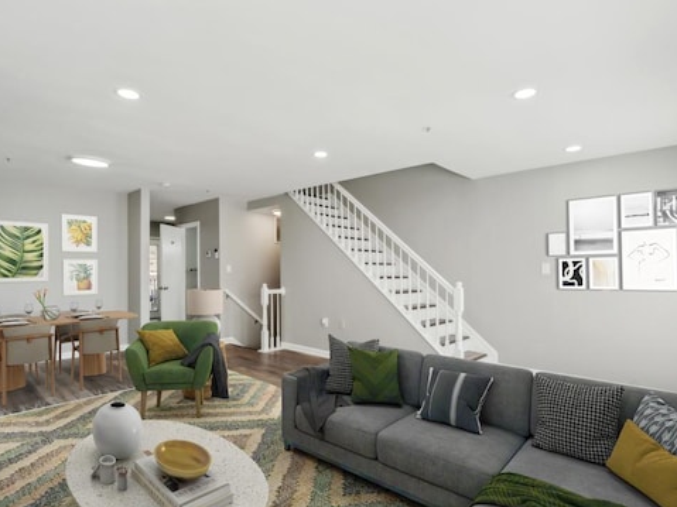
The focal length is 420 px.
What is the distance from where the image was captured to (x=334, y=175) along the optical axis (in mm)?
5373

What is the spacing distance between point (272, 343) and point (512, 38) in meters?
5.40

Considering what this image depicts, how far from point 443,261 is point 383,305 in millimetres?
1068

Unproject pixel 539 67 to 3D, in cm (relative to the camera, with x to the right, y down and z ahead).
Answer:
(117, -108, 254)

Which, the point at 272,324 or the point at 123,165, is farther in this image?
the point at 272,324

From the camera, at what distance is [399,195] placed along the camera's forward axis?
20.8ft

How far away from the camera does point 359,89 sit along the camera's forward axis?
2855 millimetres

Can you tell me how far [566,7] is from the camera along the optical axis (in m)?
1.99

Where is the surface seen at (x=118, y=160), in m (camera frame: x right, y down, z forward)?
(-2.37, -1.00, 4.55)

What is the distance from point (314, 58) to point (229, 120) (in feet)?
3.98

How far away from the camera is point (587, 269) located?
461 cm

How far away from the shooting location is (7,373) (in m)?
4.27

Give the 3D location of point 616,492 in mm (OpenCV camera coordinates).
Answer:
(1160, 999, 1757)

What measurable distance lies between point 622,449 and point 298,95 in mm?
2699

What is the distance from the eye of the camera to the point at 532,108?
3152 mm

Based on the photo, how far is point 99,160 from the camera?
4532 mm

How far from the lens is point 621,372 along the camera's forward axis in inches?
173

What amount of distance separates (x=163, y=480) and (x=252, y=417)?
1.88 m

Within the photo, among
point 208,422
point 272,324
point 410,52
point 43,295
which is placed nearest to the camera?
point 410,52

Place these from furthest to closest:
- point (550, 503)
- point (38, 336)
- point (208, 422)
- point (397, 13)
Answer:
point (38, 336)
point (208, 422)
point (397, 13)
point (550, 503)

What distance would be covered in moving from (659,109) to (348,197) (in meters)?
3.82

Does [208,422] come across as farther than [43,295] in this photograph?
No
